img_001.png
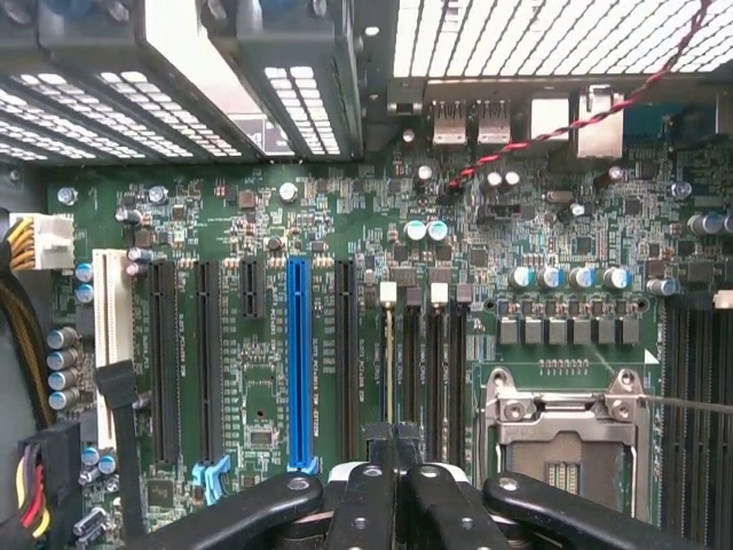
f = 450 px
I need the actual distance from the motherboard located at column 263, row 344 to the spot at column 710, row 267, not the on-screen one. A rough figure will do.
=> 8 inches.
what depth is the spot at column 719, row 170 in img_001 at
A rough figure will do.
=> 8 inches.
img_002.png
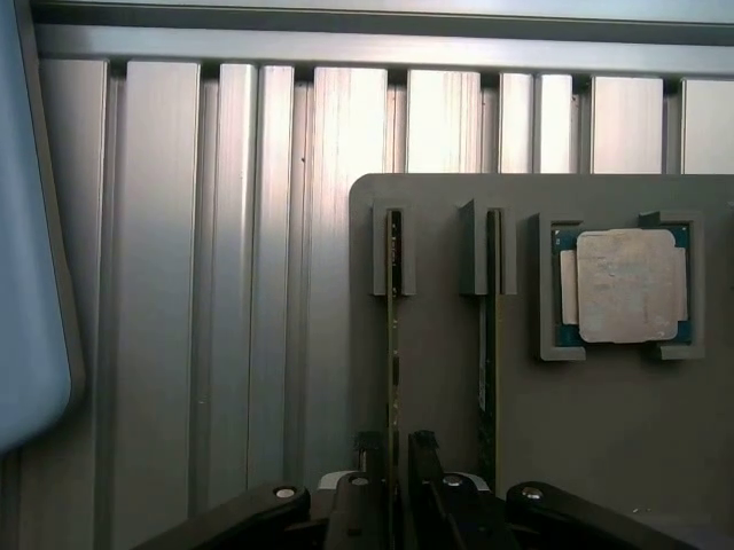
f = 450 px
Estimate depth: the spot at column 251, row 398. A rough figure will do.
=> 7 inches.
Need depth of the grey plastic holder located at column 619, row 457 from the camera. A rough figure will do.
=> 7 inches.
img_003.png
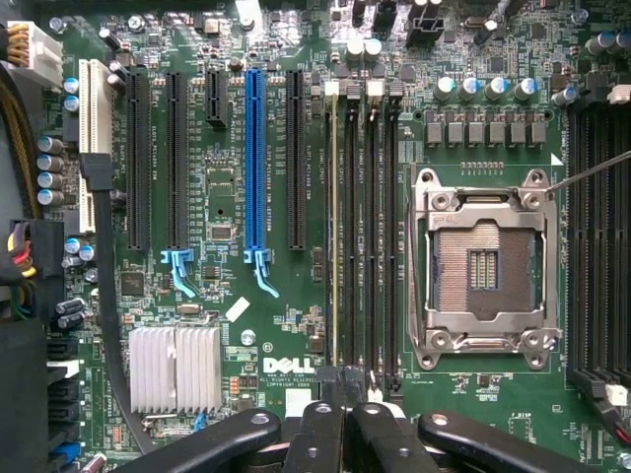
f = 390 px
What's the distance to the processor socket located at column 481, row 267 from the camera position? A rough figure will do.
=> 8 inches.
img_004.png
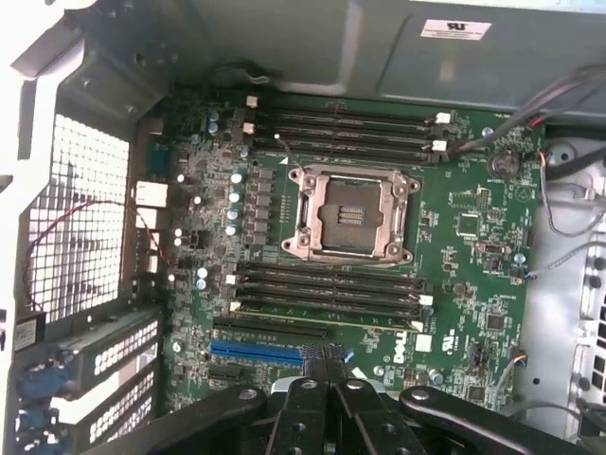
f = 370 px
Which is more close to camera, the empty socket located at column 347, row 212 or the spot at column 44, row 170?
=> The spot at column 44, row 170.
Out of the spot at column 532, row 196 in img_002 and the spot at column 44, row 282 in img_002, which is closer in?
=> The spot at column 44, row 282 in img_002.
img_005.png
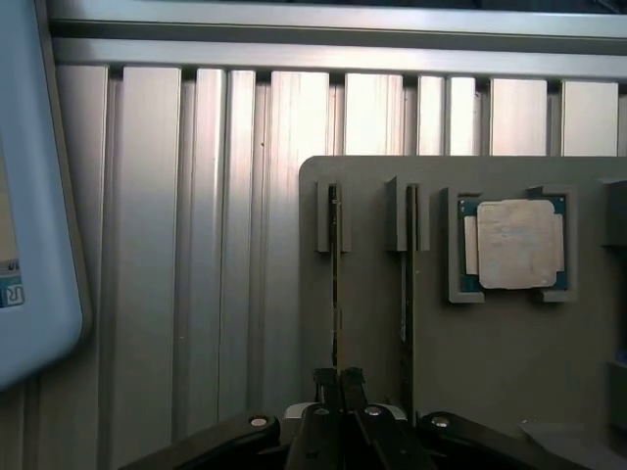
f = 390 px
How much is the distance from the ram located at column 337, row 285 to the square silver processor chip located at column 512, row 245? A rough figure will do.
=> 3 inches.
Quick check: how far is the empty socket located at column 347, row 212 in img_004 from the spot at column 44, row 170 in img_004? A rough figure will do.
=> 8 inches.
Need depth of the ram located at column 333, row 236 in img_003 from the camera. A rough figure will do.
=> 7 inches.
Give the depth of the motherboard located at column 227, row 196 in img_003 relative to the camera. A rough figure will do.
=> 8 inches.
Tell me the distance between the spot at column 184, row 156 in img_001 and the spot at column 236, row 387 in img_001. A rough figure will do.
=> 4 inches.
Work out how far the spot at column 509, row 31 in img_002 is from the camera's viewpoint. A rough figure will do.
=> 8 inches.
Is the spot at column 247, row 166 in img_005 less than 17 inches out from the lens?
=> Yes.
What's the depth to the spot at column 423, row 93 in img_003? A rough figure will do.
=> 8 inches.
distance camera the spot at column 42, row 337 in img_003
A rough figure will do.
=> 7 inches.
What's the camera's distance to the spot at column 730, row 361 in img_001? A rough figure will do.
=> 8 inches.
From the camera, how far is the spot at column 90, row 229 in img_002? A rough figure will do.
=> 7 inches.
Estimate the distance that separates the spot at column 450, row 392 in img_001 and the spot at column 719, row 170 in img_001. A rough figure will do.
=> 6 inches.
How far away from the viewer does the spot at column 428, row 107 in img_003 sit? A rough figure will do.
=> 8 inches.
